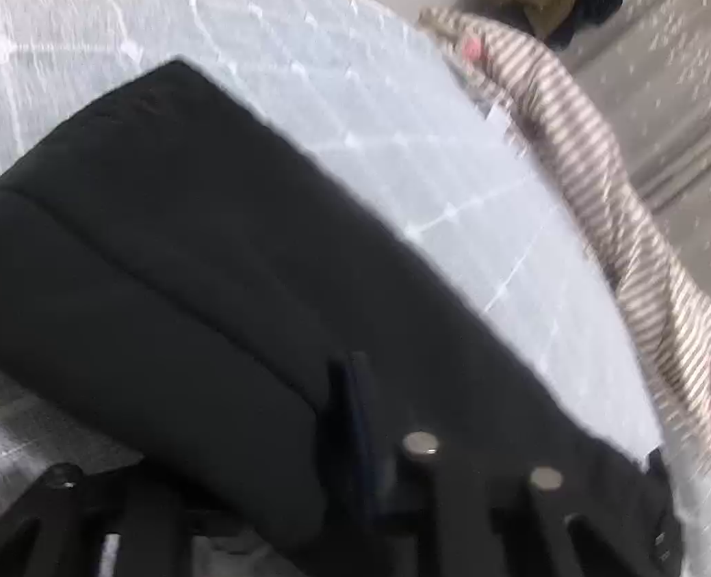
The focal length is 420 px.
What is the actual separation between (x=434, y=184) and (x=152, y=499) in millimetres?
309

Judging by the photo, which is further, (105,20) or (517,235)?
(517,235)

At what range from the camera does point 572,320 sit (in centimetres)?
42.2

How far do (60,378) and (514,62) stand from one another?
0.854 m

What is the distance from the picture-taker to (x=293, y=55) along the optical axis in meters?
0.284

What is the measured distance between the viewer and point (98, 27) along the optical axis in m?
0.159

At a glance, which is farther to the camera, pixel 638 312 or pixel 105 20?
pixel 638 312

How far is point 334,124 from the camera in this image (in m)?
0.269

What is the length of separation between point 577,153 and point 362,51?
1.621 feet

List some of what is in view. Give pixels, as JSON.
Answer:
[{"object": "striped duvet", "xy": [683, 273]}]

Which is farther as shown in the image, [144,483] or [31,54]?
[31,54]

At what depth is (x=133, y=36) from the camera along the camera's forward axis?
0.572 ft

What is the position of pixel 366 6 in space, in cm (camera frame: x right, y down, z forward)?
(2.7, -38.8, 49.0)

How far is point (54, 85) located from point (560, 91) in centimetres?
80.0

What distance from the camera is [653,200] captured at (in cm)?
168.9

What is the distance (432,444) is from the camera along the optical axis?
8.5 centimetres

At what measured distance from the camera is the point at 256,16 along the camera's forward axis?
0.898 ft

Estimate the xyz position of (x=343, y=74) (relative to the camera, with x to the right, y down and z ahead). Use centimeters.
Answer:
(-0.6, -18.1, 32.6)
